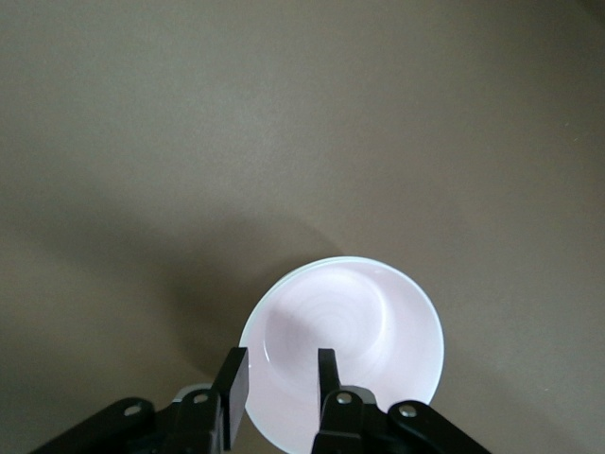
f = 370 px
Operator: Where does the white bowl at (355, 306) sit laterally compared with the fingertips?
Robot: Around 4.3 centimetres right.
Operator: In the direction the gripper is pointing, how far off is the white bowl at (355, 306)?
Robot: Something like 7.2 centimetres.
